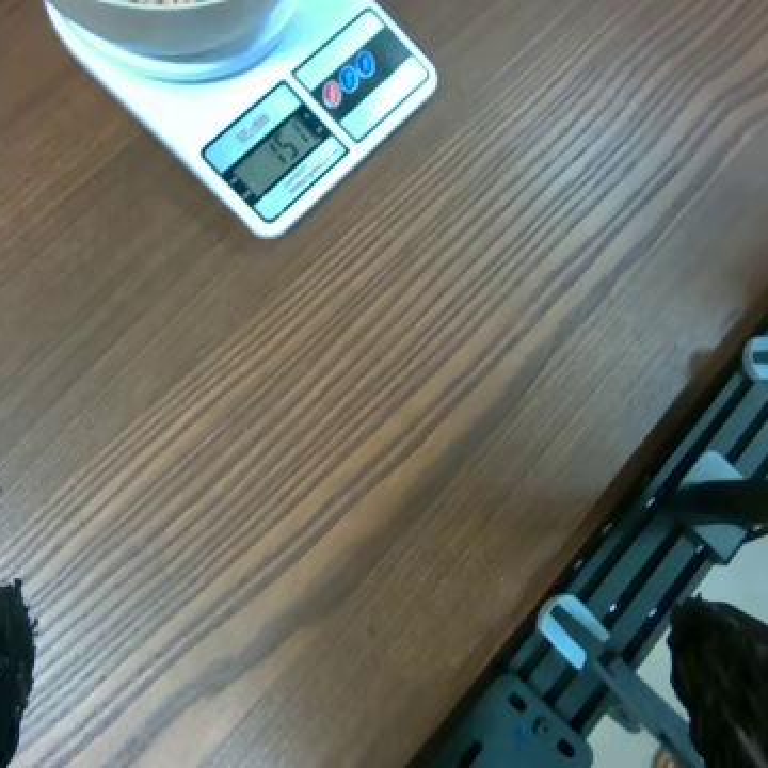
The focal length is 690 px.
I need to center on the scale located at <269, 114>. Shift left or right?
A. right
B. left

B. left

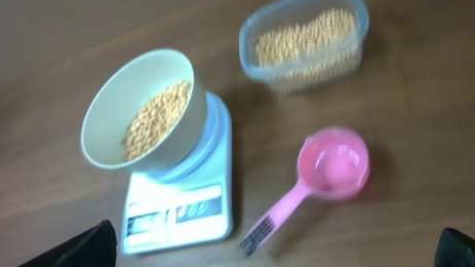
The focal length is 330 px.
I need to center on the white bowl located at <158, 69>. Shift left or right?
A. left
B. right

A. left

